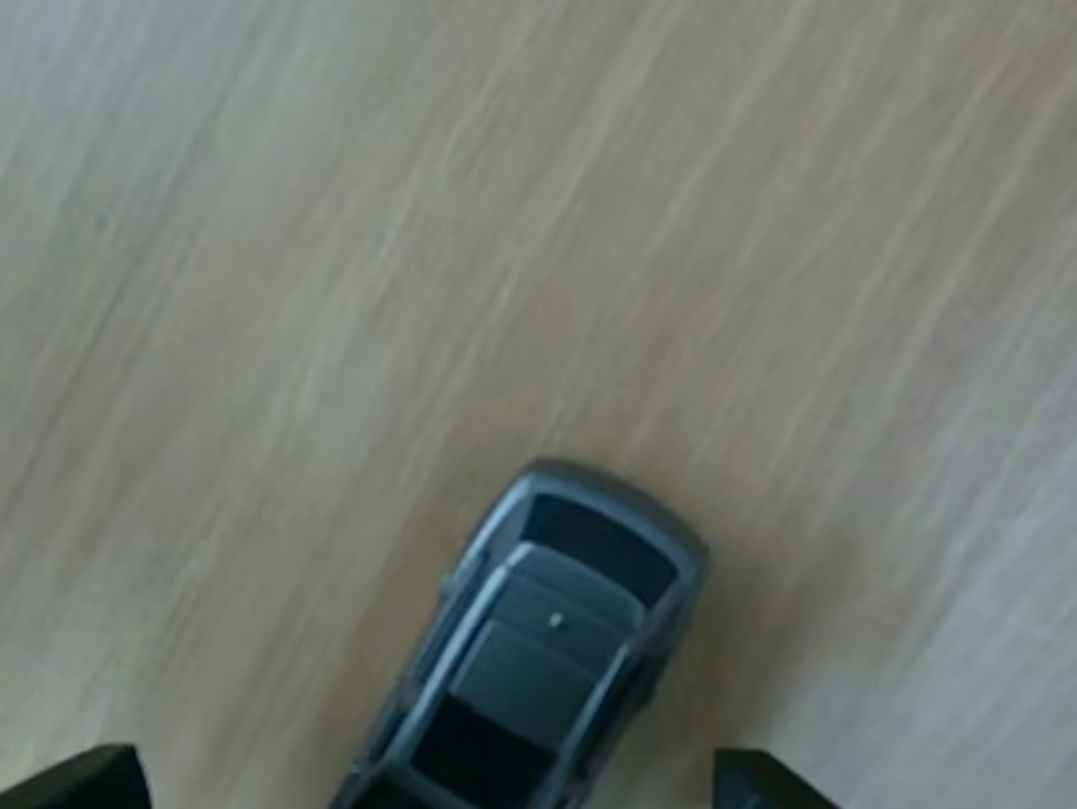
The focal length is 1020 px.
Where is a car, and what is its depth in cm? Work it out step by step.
Location: (554, 632)
Endpoints: (405, 669), (590, 782)
Apparent size = √((590 - 405)² + (782 - 669)²) = 217 px
True size ≈ 2.4 cm
Depth = focal length × true size / apparent size = 1020 × 2.4 / 217 = 11.3 cm
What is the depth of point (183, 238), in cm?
12.1
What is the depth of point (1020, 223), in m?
0.115
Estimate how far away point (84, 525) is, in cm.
13.0
